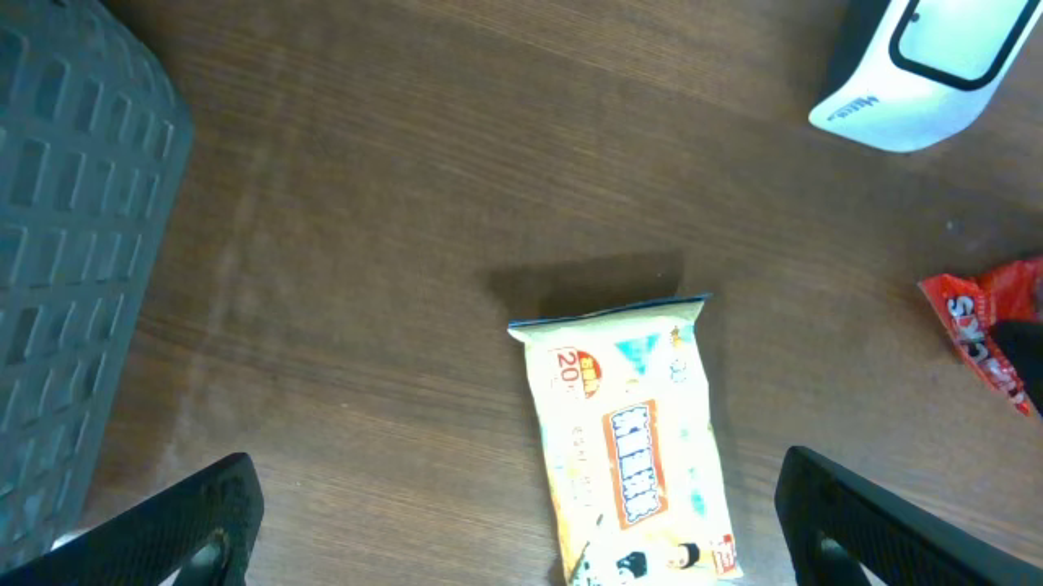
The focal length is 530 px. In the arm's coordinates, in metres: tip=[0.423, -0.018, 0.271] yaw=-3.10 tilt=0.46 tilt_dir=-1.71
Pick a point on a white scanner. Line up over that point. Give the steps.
White scanner: pixel (924, 54)
Going straight down, the gripper lands at: (485, 338)
Error right in the picture ≈ 0.272 m
Error up in the picture ≈ 0.186 m
Picture right, in the arm's axes = (cos(yaw), sin(yaw)) = (cos(-3.10), sin(-3.10)) = (-0.999, -0.042)
Picture up, in the arm's axes = (-sin(yaw), cos(yaw)) = (0.042, -0.999)
Move = error right * picture right + error up * picture up = 0.272 * (-0.999, -0.042) + 0.186 * (0.042, -0.999) = (-0.264, -0.197) m
Target = tip + move = (0.423, -0.018) + (-0.264, -0.197) = (0.159, -0.215) m
Distance to move = sqrt((-0.264)^2 + (-0.197)^2) = 0.329 m
Lined up already (within 0.02 m)? 0.329 >= 0.02, so no
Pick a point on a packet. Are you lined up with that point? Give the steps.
Packet: pixel (616, 376)
Going straight down, the gripper lands at: (485, 338)
Error right in the picture ≈ 0.085 m
Error up in the picture ≈ -0.022 m
Picture right, in the arm's axes = (cos(yaw), sin(yaw)) = (cos(-3.10), sin(-3.10)) = (-0.999, -0.042)
Picture up, in the arm's axes = (-sin(yaw), cos(yaw)) = (0.042, -0.999)
Move = error right * picture right + error up * picture up = 0.085 * (-0.999, -0.042) + (-0.022) * (0.042, -0.999) = (-0.086, 0.018) m
Target = tip + move = (0.423, -0.018) + (-0.086, 0.018) = (0.337, 0.000) m
Distance to move = sqrt((-0.086)^2 + 0.018^2) = 0.088 m
Lined up (within 0.02 m)? 0.088 >= 0.02, so no
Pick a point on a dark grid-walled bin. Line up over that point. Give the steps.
Dark grid-walled bin: pixel (95, 122)
Going straight down, the gripper lands at: (485, 338)
Error right in the picture ≈ -0.183 m
Error up in the picture ≈ 0.109 m
Picture right, in the arm's axes = (cos(yaw), sin(yaw)) = (cos(-3.10), sin(-3.10)) = (-0.999, -0.042)
Picture up, in the arm's axes = (-sin(yaw), cos(yaw)) = (0.042, -0.999)
Move = error right * picture right + error up * picture up = -0.183 * (-0.999, -0.042) + 0.109 * (0.042, -0.999) = (0.187, -0.101) m
Target = tip + move = (0.423, -0.018) + (0.187, -0.101) = (0.610, -0.119) m
Distance to move = sqrt(0.187^2 + (-0.101)^2) = 0.213 m
Lined up already (within 0.02 m)? 0.213 >= 0.02, so no
